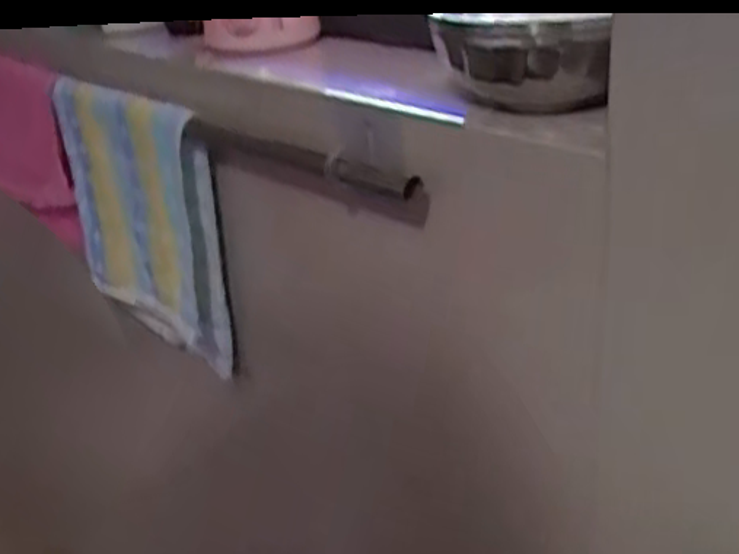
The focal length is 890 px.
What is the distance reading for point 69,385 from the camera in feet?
4.88

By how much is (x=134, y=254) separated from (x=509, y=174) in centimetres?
40.0

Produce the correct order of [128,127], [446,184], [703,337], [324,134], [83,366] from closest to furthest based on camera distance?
1. [703,337]
2. [324,134]
3. [446,184]
4. [128,127]
5. [83,366]

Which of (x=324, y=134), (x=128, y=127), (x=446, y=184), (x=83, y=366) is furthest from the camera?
(x=83, y=366)

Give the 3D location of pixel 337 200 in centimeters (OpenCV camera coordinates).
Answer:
(-2.3, -5.6, 64.6)

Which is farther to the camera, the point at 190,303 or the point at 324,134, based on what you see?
the point at 190,303

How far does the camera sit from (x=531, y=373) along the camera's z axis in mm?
644

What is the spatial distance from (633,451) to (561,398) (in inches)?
2.76

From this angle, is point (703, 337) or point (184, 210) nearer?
point (703, 337)

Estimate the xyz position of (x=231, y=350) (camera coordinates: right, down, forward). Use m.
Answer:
(-0.130, 0.069, 0.827)

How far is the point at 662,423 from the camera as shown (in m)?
0.62

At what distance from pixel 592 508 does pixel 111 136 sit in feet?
1.74

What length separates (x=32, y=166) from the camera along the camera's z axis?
991 millimetres

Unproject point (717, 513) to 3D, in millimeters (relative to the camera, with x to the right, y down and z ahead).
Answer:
(255, 173, 656)

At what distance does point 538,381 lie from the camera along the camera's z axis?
25.41 inches

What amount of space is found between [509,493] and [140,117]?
45.7 cm

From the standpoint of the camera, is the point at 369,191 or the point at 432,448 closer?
the point at 369,191

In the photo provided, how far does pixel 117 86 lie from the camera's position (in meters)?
0.79

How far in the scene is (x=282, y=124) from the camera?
0.66 m

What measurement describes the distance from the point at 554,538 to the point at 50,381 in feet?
3.29

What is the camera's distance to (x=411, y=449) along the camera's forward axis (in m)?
0.85

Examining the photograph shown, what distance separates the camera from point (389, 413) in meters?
0.85

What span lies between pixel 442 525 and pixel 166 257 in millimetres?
373
